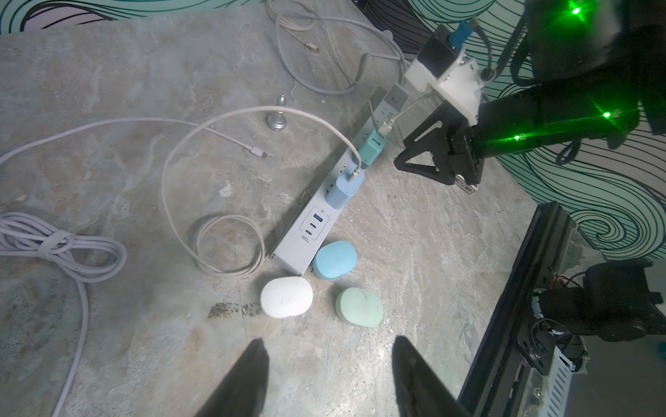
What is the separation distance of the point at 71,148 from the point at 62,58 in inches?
5.20

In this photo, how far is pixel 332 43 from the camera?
20.35 inches

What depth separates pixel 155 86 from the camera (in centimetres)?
33.2

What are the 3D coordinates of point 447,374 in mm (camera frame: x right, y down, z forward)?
(163, 207, 320)

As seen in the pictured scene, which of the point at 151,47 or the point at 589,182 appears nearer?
the point at 151,47

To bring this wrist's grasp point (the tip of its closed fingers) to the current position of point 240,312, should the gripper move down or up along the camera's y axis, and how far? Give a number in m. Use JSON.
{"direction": "down", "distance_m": 0.056}

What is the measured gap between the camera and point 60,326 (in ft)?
0.699

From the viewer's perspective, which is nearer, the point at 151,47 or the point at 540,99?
the point at 540,99

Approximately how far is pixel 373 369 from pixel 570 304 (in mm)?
330

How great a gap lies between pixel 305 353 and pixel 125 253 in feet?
0.706

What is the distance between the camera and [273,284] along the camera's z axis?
0.262 metres

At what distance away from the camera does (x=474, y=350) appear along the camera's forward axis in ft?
1.142

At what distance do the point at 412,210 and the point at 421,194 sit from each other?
0.045m

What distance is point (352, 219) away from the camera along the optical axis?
36.1 centimetres

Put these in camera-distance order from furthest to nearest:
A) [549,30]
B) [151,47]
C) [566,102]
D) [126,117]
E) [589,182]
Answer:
[589,182] > [151,47] > [126,117] > [566,102] > [549,30]

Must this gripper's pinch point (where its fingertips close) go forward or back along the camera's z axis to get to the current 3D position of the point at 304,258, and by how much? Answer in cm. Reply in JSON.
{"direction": "forward", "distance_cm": 18.4}

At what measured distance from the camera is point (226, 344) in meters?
0.249

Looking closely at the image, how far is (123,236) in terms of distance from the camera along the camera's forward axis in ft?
0.833

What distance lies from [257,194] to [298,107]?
0.581ft

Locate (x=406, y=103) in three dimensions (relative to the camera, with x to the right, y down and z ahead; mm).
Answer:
(172, -228, 521)

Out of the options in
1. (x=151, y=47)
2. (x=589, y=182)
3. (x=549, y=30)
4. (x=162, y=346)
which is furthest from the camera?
(x=589, y=182)

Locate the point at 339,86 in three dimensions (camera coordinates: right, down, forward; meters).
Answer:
(0.022, -0.238, 0.470)

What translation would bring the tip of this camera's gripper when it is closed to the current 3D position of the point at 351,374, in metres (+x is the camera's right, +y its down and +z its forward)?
(0.028, 0.131, 0.185)

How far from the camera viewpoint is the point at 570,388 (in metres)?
0.378

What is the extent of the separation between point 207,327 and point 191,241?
92 mm

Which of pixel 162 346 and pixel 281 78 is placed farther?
pixel 281 78

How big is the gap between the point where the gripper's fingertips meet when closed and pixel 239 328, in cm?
20.3
